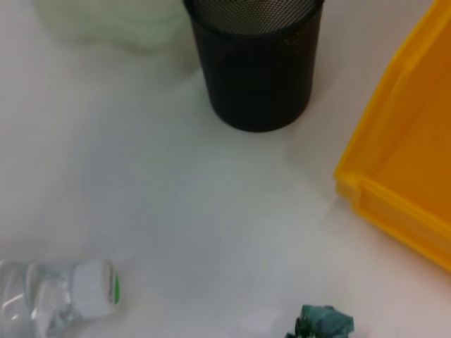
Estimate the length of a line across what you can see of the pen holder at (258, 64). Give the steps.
Real size ~ 7.5 cm
Opposite edges: (201, 66), (313, 66)
Apparent size = 313 - 201 = 112 px
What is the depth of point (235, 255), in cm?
28.4
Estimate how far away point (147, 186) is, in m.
0.313
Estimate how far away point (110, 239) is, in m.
0.299
